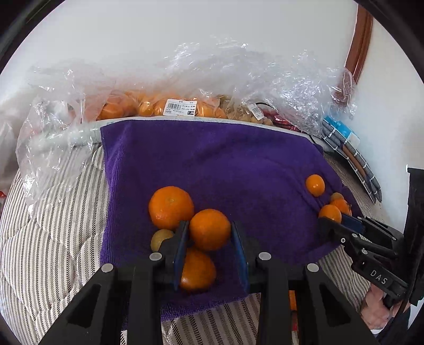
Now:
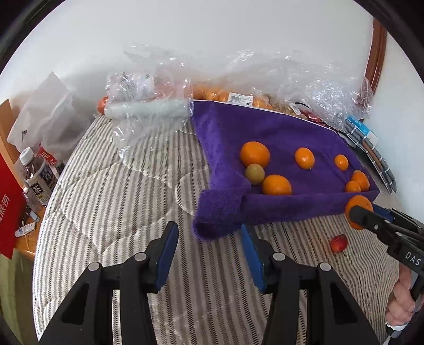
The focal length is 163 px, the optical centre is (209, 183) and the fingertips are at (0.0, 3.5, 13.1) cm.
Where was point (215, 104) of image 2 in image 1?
[132, 124]
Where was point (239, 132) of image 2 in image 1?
[163, 161]
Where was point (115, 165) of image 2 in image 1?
[30, 223]
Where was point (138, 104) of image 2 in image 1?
[43, 144]
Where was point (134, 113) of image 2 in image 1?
[37, 159]
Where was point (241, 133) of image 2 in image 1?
[165, 163]
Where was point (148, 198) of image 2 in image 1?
[54, 270]
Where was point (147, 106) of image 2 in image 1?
[53, 143]
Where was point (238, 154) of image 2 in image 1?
[147, 207]
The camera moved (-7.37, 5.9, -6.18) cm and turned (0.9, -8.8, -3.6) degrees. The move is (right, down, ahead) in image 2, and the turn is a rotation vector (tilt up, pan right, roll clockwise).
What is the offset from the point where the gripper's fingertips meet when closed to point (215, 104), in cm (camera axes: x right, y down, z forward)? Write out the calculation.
Same point in image 1: (132, 124)
Lens distortion: too large to triangulate
Depth ≈ 25.6 cm
Right of the camera ≈ 0.9 cm
Down from the camera ≈ -13.6 cm
Offset = (right, down, depth) − fingertips = (0.9, -13.6, 25.6) − (0.0, 3.5, 13.1) = (0.9, -17.1, 12.5) cm
Between the fingers? no
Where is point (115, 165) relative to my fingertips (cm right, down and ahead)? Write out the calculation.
Same point in image 1: (30, 223)
Lens distortion: too large to triangulate
Depth ≈ 18.9 cm
Right of the camera ≈ -12.5 cm
Down from the camera ≈ -2.5 cm
Offset = (right, down, depth) − fingertips = (-12.5, -2.5, 18.9) − (0.0, 3.5, 13.1) = (-12.5, -6.0, 5.8) cm
Between the fingers? no
